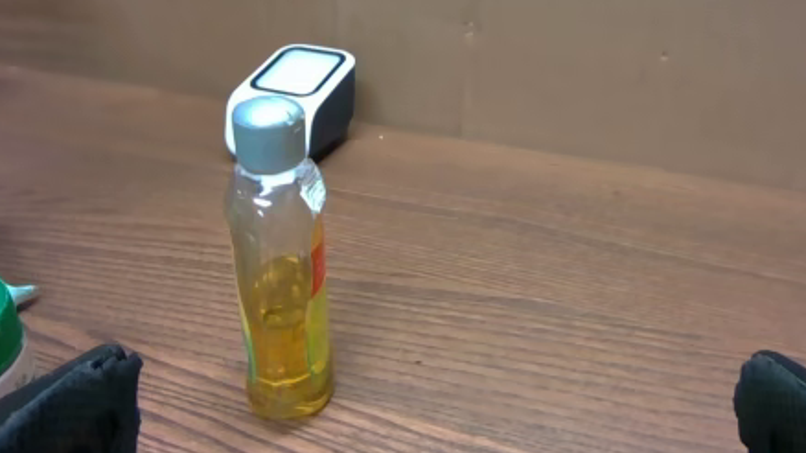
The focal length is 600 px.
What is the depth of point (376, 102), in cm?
67.2
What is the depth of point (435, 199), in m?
0.526
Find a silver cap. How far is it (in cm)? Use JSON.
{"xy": [267, 116], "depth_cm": 25.3}
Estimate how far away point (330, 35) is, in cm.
65.8
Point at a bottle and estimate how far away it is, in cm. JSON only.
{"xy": [276, 197], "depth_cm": 26.0}
